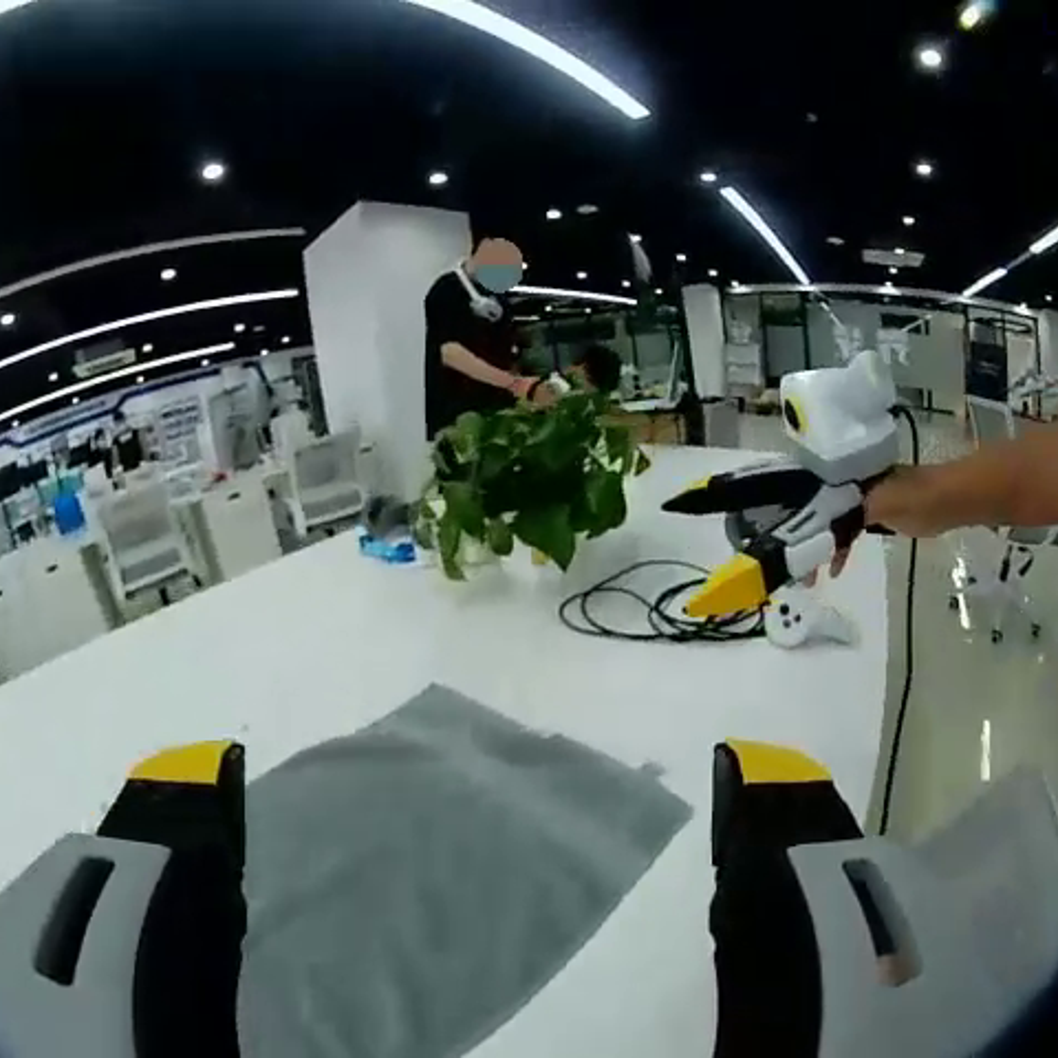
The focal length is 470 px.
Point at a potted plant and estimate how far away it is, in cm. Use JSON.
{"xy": [536, 474], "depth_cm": 66.3}
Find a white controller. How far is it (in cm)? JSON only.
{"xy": [794, 618], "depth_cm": 49.6}
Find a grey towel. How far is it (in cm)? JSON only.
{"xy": [441, 849], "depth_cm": 33.2}
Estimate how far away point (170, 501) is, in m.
2.21
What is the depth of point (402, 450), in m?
3.36
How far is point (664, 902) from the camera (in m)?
0.25
